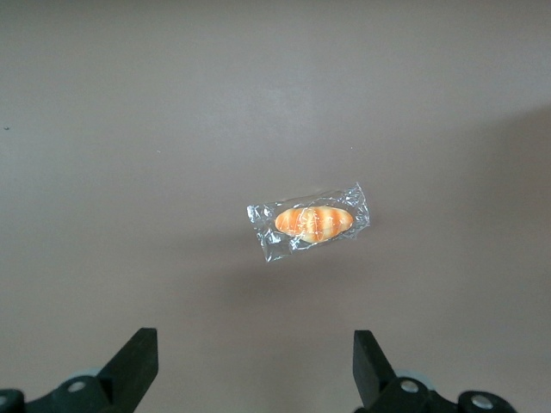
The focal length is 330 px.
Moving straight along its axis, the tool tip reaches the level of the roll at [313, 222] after 39 cm.
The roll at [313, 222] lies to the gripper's right.
